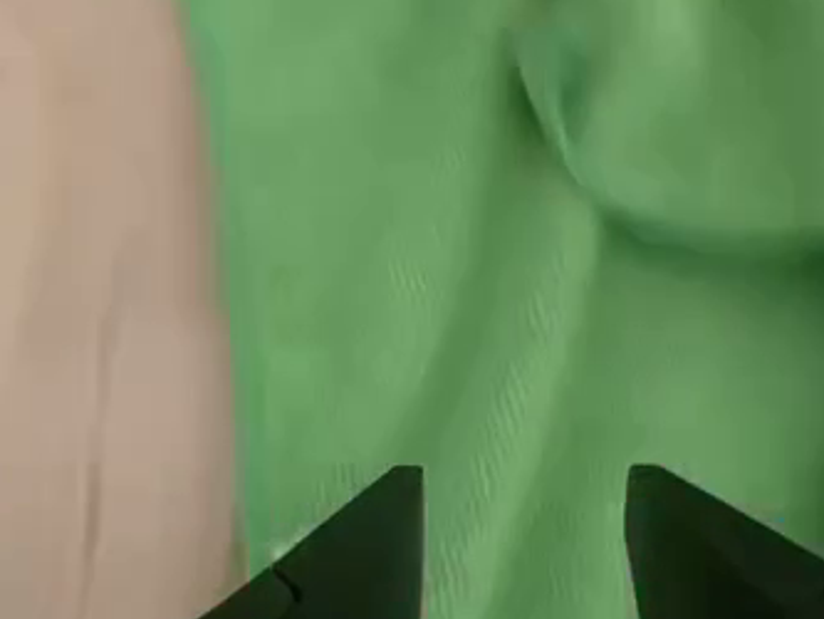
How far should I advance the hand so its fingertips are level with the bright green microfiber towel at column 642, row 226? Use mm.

83

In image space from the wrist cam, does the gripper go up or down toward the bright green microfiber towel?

up

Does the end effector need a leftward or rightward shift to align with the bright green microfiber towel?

right

